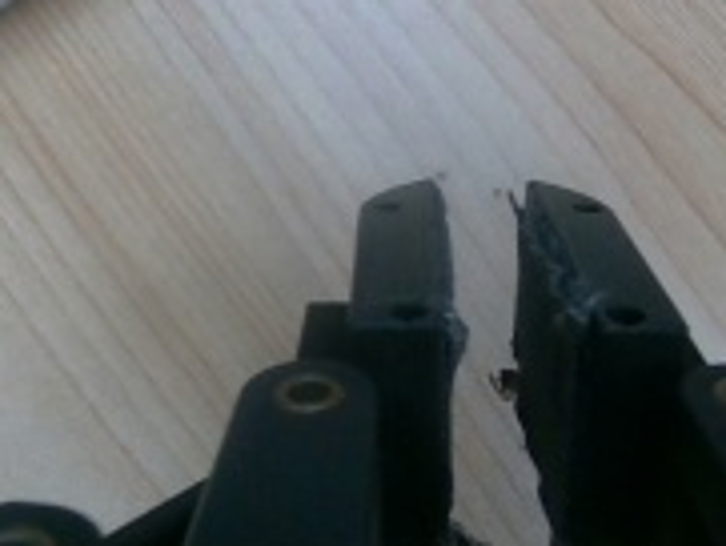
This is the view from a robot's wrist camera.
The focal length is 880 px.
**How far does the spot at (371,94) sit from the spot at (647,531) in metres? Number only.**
0.092

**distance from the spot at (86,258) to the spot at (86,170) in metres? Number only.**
0.015

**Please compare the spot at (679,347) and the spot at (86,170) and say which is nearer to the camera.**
spot at (679,347)

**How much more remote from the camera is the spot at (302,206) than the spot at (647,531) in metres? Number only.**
0.065

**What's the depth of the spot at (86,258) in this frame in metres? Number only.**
0.137

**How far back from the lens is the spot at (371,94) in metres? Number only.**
0.150

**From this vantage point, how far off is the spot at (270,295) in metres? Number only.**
0.140

